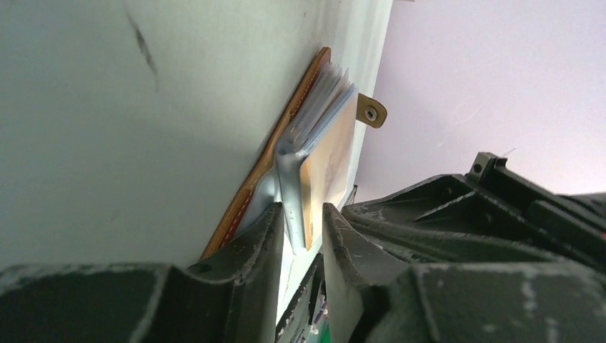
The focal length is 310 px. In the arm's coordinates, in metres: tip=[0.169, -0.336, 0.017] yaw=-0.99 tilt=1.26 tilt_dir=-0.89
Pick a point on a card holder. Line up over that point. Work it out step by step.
Card holder: pixel (295, 178)
Spot straight below the gripper: (301, 209)
Error right in the picture ≈ -0.003 m
Error up in the picture ≈ 0.024 m
Picture right, in the arm's axes = (cos(yaw), sin(yaw)) = (cos(-0.99), sin(-0.99)) = (0.549, -0.836)
Picture up, in the arm's axes = (-sin(yaw), cos(yaw)) = (0.836, 0.549)
Move = error right × picture right + error up × picture up = -0.003 × (0.549, -0.836) + 0.024 × (0.836, 0.549) = (0.018, 0.016) m
Target = tip + move = (0.169, -0.336) + (0.018, 0.016) = (0.187, -0.320) m
Distance to move = √(0.018² + 0.016²) = 0.024 m
Lined up before the move (within 0.02 m)? 0.024 ≥ 0.02, so no
